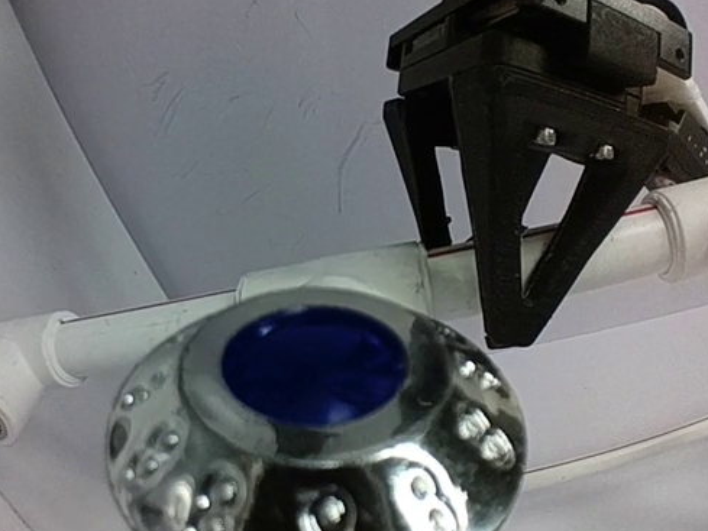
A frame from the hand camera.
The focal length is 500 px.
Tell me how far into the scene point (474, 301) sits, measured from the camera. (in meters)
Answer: The depth is 0.153 m.
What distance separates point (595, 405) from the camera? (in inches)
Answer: Roughly 25.7 in from the viewpoint.
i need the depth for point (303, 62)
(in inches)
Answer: Somewhere near 18.3 in.
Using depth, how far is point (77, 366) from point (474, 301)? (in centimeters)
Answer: About 15.0 cm apart.
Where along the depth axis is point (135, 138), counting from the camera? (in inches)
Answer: Maybe 19.8 in.
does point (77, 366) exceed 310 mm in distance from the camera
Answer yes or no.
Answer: No.
